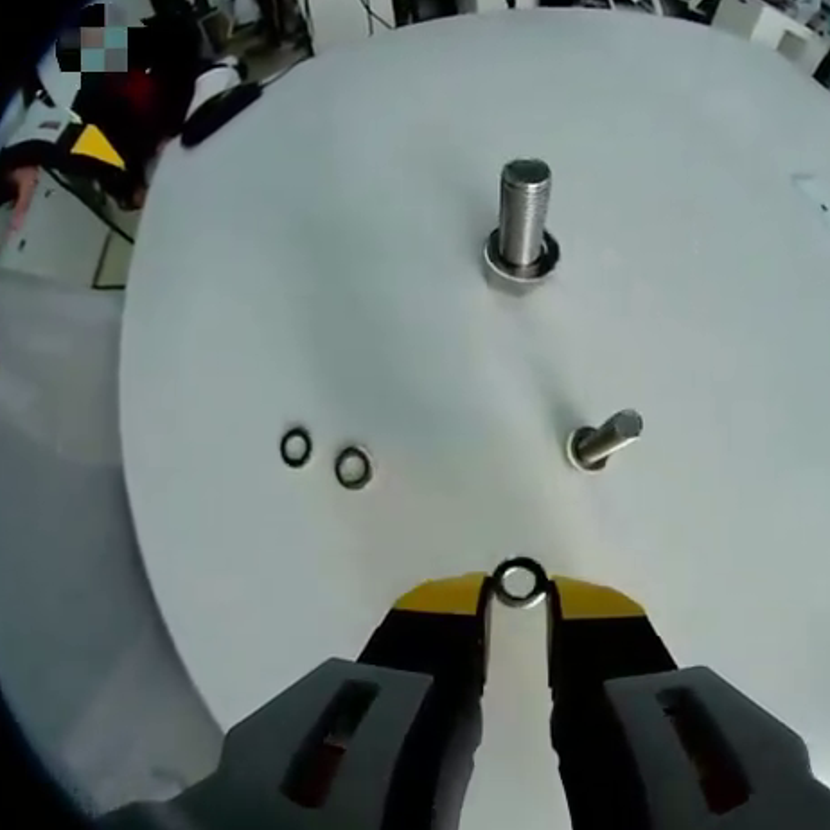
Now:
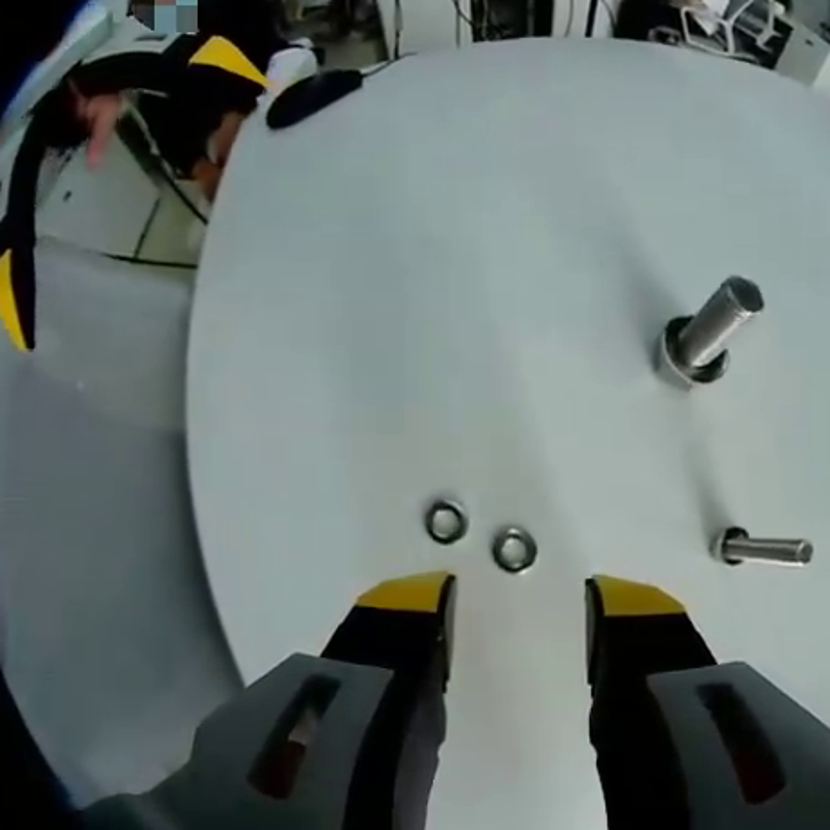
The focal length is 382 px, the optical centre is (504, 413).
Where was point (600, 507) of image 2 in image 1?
[435, 418]
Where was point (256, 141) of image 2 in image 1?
[174, 161]
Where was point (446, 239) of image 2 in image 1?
[309, 211]
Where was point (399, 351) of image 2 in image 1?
[266, 309]
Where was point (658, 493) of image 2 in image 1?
[497, 399]
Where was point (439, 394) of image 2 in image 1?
[293, 338]
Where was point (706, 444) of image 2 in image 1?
[552, 346]
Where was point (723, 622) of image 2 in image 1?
[602, 543]
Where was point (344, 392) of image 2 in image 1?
[225, 352]
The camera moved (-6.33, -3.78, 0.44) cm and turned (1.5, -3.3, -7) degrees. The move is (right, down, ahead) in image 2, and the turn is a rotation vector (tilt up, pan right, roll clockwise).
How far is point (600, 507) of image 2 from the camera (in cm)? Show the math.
In image 1: (435, 418)
Lens distortion: small
Corrected for the turn = (435, 418) rotated by (-1.5, 3.3, 7) degrees = (457, 421)
Parallax in x = 457 - 600 = -143 px
Pixels from centre = 457 - 504 = -47 px
Depth = (focal length * move right - pixels from centre * move ahead) / parallax = (382 * (-6.33) - (-47) * 0.44) / (-143) = (-2418.06 - (-20.68)) / (-143) = -2397.38 / (-143) = 16.8 cm
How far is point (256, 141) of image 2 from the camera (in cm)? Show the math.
In image 1: (174, 161)
Lens distortion: too large to triangulate
Depth by eye ~ 25.4 cm
